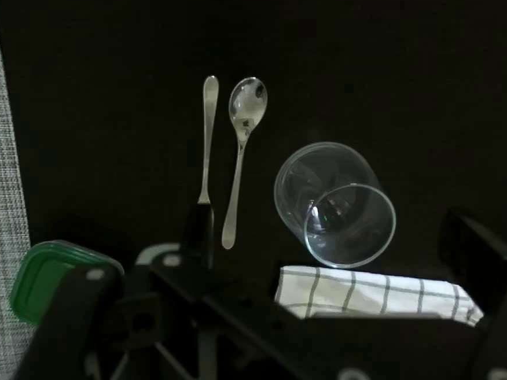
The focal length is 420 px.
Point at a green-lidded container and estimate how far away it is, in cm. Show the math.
Position in the image: (53, 257)
Edges: (10, 300), (93, 251)
Size in pixels = √((93 − 10)² + (300 − 251)²) = 96 px
Actual size ≈ 8.8 cm
Distance from the camera = focal length × actual size ÷ size in pixels = 420 × 8.8 ÷ 96 = 38.5 cm
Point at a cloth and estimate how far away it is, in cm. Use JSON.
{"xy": [318, 291], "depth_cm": 45.1}
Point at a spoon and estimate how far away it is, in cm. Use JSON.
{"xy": [249, 98], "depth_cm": 36.2}
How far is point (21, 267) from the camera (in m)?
0.382
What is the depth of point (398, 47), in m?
0.378
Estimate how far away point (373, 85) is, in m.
0.388
